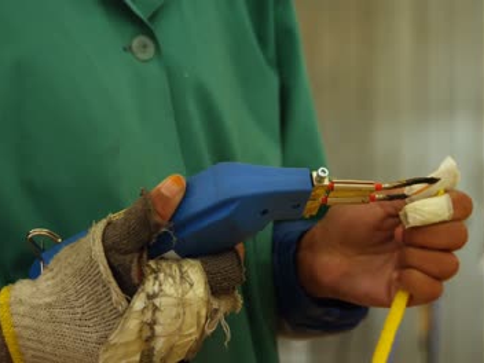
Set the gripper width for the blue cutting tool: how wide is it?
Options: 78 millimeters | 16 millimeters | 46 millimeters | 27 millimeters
46 millimeters

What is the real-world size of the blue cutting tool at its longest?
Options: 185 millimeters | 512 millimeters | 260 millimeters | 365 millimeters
260 millimeters

